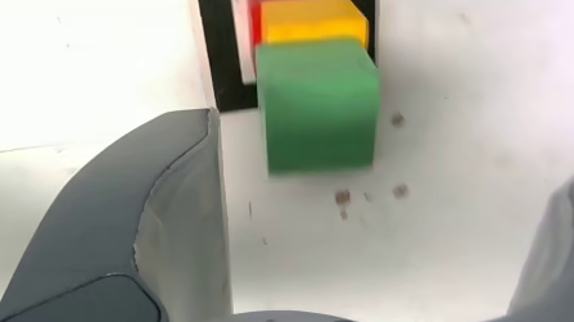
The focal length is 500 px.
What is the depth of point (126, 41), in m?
0.285
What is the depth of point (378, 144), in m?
0.324
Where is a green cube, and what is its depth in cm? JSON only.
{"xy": [319, 86], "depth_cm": 18.1}
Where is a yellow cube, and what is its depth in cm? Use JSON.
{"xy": [325, 18], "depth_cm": 20.7}
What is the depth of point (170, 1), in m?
0.274
